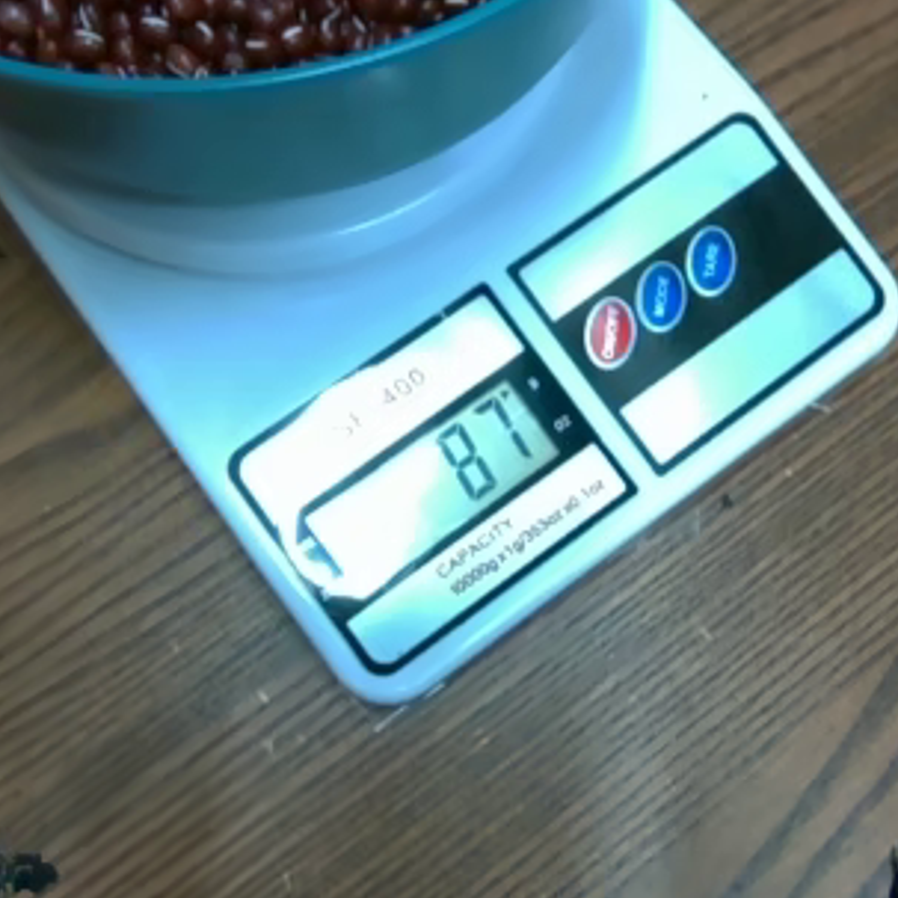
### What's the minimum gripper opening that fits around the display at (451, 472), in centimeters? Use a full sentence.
The true width of the display at (451, 472) is 2.1 centimeters.

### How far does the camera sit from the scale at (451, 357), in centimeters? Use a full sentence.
In camera coordinates, the scale at (451, 357) has a depth of 20.5 centimeters.

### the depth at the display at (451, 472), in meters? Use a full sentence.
The estimated depth of the display at (451, 472) from the camera is 0.202 meters.

